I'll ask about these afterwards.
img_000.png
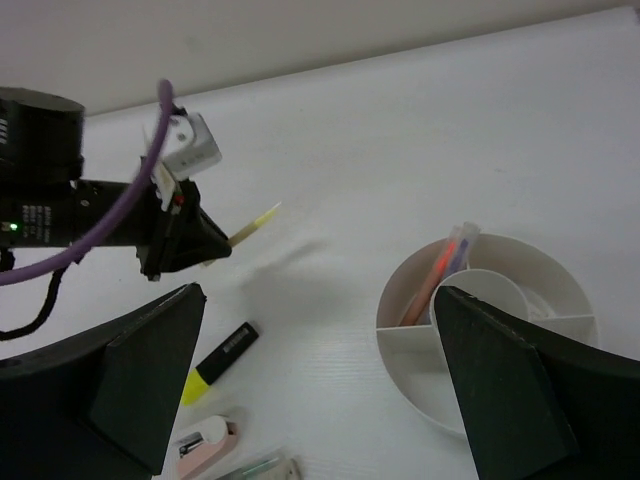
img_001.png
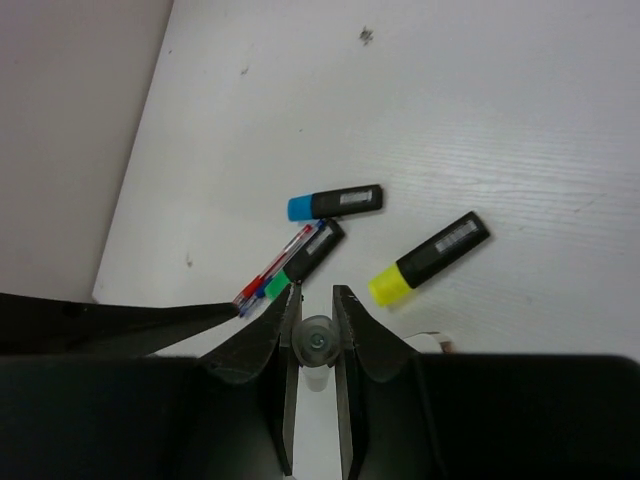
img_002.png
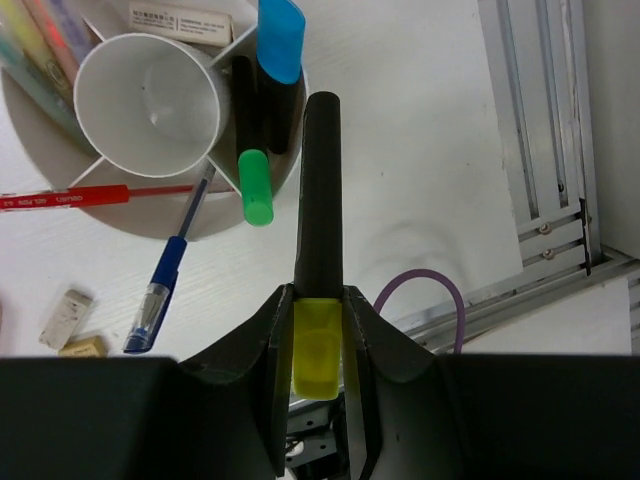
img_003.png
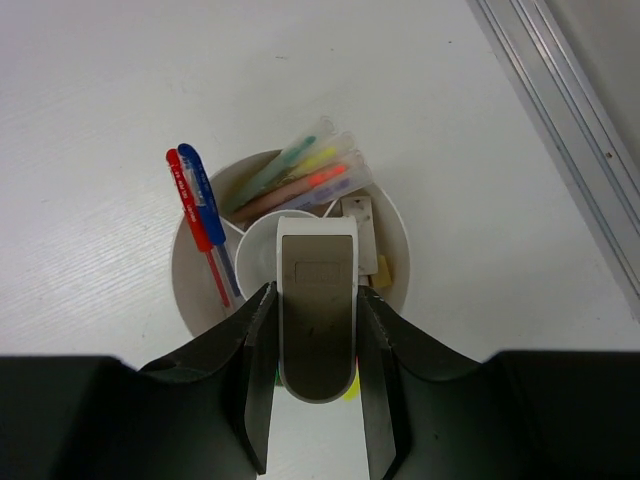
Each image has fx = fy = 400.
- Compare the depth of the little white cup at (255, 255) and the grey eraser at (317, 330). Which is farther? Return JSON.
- {"answer": "little white cup"}
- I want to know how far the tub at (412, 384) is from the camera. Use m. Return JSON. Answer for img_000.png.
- {"answer_m": 0.347}
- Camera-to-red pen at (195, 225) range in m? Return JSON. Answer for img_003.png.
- {"answer_m": 0.237}
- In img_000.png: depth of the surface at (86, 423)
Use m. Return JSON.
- {"answer_m": 0.078}
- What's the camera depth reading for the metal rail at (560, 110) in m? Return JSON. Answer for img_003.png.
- {"answer_m": 0.374}
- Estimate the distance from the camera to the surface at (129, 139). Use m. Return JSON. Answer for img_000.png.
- {"answer_m": 0.708}
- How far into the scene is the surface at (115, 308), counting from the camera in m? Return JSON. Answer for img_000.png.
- {"answer_m": 0.520}
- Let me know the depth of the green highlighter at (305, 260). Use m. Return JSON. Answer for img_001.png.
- {"answer_m": 0.385}
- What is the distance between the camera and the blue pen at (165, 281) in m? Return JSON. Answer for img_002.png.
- {"answer_m": 0.196}
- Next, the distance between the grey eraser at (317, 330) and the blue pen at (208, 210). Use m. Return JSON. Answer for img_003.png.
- {"answer_m": 0.124}
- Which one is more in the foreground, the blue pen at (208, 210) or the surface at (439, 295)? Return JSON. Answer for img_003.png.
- {"answer": "blue pen at (208, 210)"}
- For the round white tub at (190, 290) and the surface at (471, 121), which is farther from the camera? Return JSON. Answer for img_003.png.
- {"answer": "surface at (471, 121)"}
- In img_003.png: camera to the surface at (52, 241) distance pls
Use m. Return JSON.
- {"answer_m": 0.325}
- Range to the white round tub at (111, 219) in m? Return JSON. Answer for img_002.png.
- {"answer_m": 0.216}
